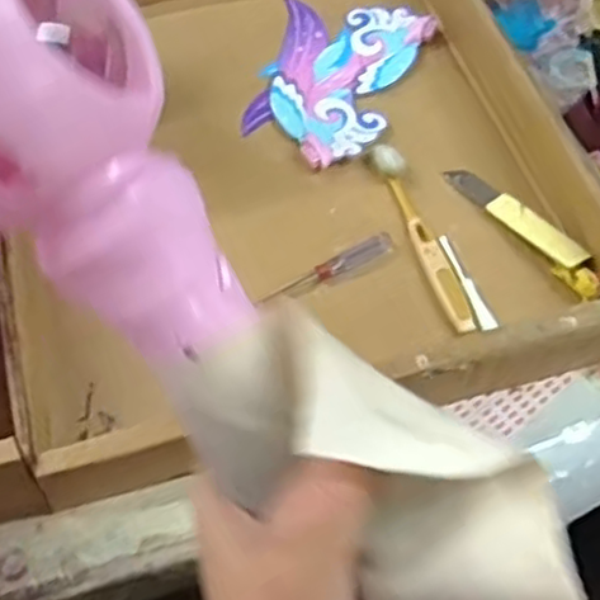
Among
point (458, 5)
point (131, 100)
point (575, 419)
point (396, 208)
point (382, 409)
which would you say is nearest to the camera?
point (131, 100)

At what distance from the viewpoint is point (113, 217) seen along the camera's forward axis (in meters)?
0.24

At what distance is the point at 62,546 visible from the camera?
42.9cm

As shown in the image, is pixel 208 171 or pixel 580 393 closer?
pixel 580 393

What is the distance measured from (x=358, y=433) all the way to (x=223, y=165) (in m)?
0.33

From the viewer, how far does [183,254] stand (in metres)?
0.26

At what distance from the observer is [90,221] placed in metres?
0.24

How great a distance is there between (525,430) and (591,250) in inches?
4.65

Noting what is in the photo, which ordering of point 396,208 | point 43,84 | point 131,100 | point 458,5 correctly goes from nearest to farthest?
point 43,84, point 131,100, point 396,208, point 458,5

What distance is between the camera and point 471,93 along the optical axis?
598 millimetres

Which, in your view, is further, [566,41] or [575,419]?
[566,41]

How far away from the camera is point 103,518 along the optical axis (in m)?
0.44

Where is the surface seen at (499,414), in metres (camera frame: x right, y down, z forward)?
(0.110, 0.062, 0.478)

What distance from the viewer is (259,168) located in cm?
54.8

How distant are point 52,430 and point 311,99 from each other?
285 millimetres

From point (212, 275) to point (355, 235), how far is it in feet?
0.88

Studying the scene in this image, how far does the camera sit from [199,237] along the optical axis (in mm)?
257

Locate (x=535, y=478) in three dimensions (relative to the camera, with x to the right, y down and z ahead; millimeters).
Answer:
(69, 52, 257)

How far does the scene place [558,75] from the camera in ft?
1.95

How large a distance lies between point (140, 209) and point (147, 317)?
3.3 centimetres

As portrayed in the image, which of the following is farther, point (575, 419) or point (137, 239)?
point (575, 419)

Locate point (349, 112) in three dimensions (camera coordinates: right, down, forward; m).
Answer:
(0.034, -0.131, 0.569)
